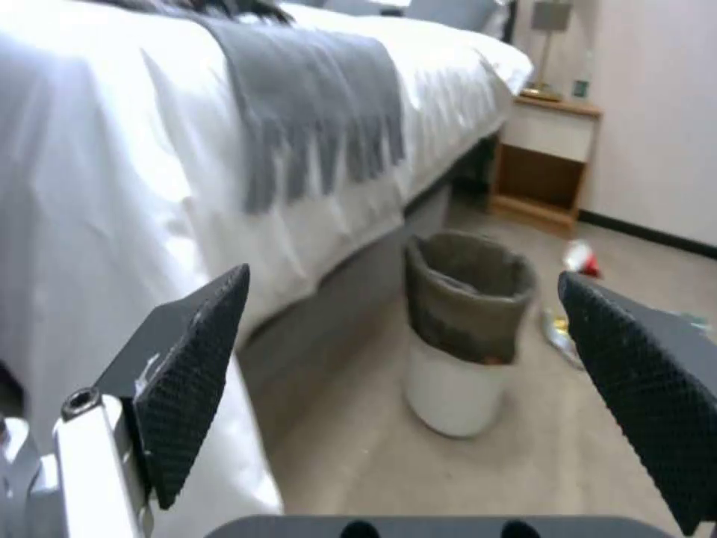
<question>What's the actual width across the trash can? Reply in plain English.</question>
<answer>Probably around 0.186 metres.</answer>
